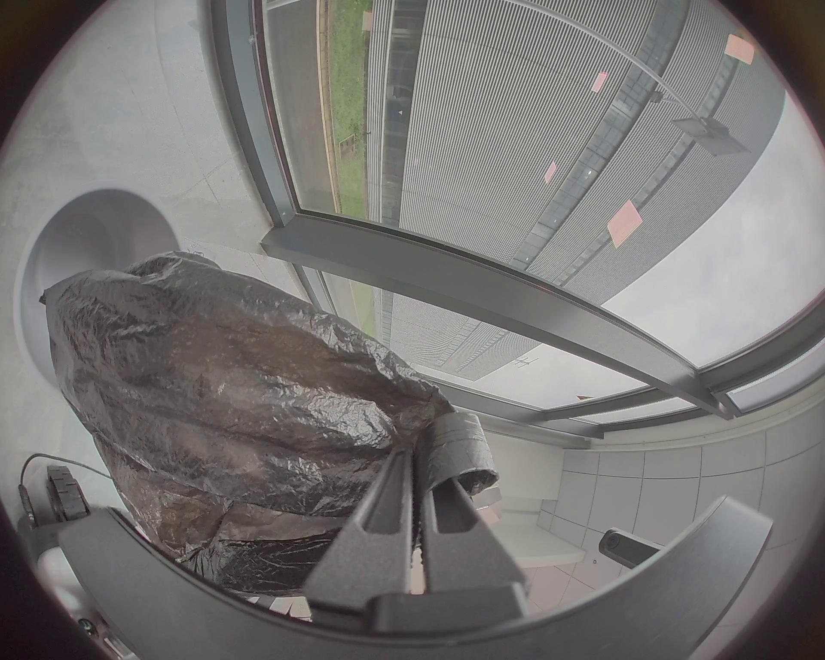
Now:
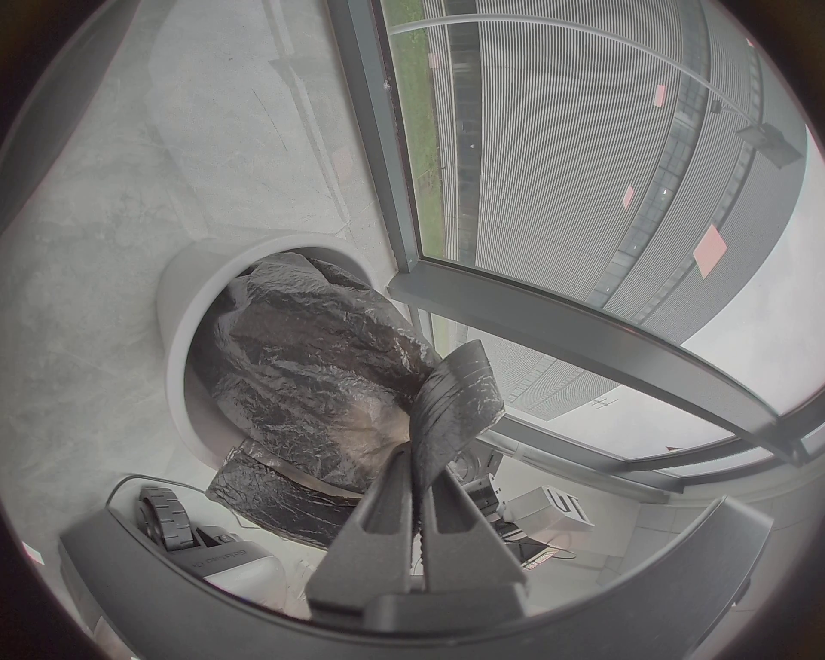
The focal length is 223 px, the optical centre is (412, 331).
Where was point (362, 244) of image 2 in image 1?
[224, 197]
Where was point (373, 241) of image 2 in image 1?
[239, 194]
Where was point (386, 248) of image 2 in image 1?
[256, 202]
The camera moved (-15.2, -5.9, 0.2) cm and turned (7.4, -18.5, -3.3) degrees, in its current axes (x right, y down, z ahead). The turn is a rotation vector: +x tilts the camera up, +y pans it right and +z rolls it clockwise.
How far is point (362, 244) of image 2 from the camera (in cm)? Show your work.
Match in image 1: (224, 197)
Lens distortion: too large to triangulate
Estimated depth ≈ 53.8 cm
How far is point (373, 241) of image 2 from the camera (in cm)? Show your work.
Match in image 1: (239, 194)
Lens distortion: too large to triangulate
Estimated depth ≈ 57.4 cm
